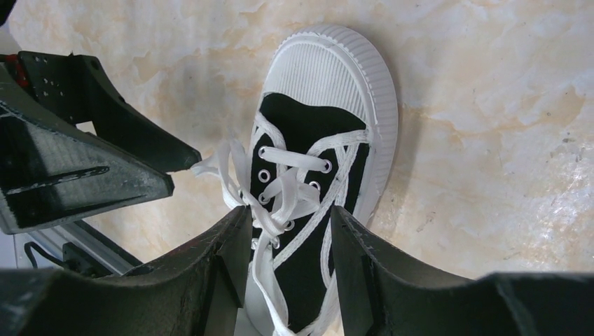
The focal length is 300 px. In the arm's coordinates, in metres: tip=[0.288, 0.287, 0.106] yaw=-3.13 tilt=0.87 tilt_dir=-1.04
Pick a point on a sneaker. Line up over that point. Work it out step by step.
Sneaker: pixel (314, 164)
Where the gripper would land: (325, 195)
Error right in the image: about -0.006 m
Error up in the image: about 0.019 m
Image right, in the arm's axes = (cos(yaw), sin(yaw)) = (cos(-3.13), sin(-3.13)) = (-1.000, -0.012)
Image up, in the arm's axes = (-sin(yaw), cos(yaw)) = (0.012, -1.000)
Move = error right * image right + error up * image up = -0.006 * (-1.000, -0.012) + 0.019 * (0.012, -1.000) = (0.006, -0.019) m
New position = tip + move = (0.288, 0.287) + (0.006, -0.019) = (0.294, 0.268) m
Distance to move = sqrt(0.006^2 + (-0.019)^2) = 0.01992 m
Already lined up (within 0.02 m)? 0.01992 < 0.02, so yes
